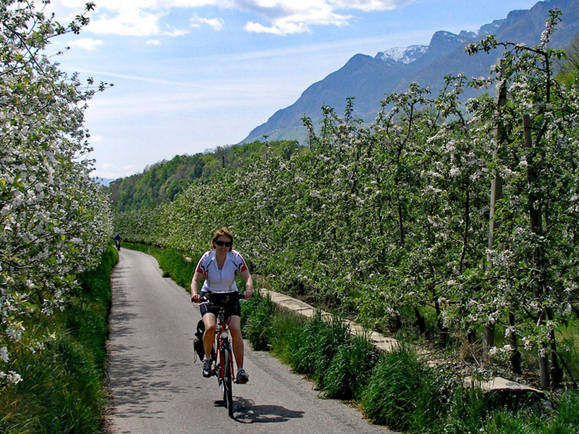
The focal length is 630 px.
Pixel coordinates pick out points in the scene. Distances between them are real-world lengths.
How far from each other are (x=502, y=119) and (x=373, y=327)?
3751mm

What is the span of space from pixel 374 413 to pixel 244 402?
5.75 ft

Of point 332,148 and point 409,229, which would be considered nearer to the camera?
point 409,229

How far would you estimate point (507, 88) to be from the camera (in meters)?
7.11

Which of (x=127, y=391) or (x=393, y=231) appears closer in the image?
(x=127, y=391)

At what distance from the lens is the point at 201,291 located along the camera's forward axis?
835 centimetres

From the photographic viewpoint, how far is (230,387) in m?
7.36

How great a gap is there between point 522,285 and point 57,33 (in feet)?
21.7

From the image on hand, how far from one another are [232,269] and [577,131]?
16.3 feet

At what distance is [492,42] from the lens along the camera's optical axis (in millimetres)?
6870

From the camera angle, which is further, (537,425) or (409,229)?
(409,229)

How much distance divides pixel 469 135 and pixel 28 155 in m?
5.11

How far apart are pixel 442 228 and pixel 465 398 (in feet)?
10.8

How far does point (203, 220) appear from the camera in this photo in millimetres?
25941

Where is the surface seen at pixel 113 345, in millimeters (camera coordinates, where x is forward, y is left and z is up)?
(13021, 3721, -2736)

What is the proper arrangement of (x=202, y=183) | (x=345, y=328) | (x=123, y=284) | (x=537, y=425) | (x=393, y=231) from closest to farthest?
(x=537, y=425), (x=345, y=328), (x=393, y=231), (x=123, y=284), (x=202, y=183)

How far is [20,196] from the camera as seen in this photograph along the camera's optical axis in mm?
4875

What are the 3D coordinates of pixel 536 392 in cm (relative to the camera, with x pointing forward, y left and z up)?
(601, -231, -165)

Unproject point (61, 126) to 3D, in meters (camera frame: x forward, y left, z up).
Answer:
(11.11, 4.12, 1.63)

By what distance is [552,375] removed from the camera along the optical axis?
713cm

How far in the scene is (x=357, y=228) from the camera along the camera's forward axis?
11.1 m

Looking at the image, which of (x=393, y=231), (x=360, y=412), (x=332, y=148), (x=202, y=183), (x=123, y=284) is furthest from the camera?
(x=202, y=183)

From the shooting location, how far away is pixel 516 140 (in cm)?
710
